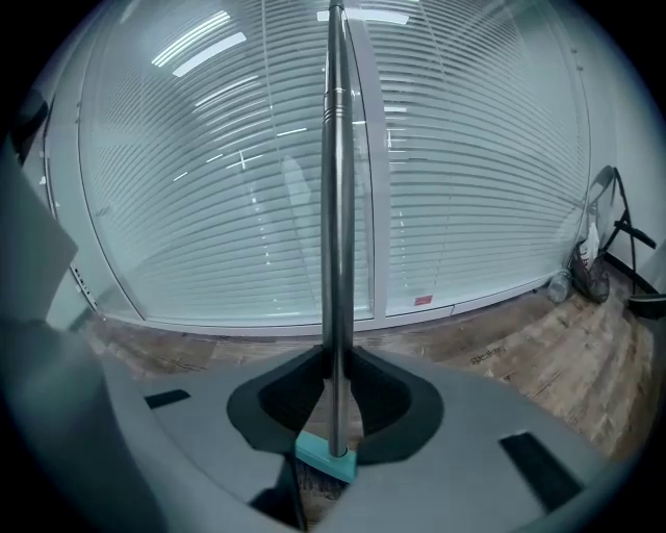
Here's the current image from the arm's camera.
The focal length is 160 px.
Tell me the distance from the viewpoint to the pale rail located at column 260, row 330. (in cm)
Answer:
~38.3 centimeters
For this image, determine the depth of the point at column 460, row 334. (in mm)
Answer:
~315 millimeters
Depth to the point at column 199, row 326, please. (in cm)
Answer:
~39.7 centimeters
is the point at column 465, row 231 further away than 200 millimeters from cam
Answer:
Yes
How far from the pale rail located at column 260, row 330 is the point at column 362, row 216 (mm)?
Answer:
~377 millimeters
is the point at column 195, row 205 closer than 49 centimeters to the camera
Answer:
Yes
